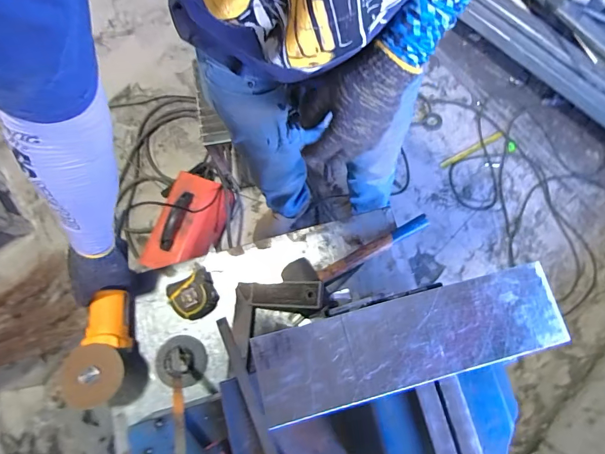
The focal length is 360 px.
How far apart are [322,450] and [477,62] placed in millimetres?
1470

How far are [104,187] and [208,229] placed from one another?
702 mm

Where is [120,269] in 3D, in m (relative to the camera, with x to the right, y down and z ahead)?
(-0.293, 0.070, 0.599)

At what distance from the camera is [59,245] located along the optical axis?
1.325 metres

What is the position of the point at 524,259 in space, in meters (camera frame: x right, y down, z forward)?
(0.763, 0.113, 1.211)

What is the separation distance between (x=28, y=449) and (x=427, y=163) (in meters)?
1.601

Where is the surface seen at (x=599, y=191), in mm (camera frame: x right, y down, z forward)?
(1048, -124, 1245)

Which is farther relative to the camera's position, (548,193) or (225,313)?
(548,193)

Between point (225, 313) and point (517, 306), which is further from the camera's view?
point (225, 313)

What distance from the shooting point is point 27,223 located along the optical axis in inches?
51.60

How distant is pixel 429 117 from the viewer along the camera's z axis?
136.7 centimetres

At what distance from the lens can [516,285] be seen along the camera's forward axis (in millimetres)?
437

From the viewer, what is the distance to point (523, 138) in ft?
4.335

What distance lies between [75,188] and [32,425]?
115.4 centimetres

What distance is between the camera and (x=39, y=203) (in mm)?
1365

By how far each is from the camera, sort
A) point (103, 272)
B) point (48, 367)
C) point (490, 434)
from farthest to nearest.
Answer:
1. point (48, 367)
2. point (103, 272)
3. point (490, 434)

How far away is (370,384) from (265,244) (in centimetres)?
38.7

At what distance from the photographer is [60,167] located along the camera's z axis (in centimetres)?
41.3

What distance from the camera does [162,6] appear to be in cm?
148.2

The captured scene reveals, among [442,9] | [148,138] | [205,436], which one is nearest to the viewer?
[442,9]

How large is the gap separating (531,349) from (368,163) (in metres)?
0.510

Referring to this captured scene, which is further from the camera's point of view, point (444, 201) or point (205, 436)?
point (444, 201)

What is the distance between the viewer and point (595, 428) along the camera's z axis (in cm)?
93.0
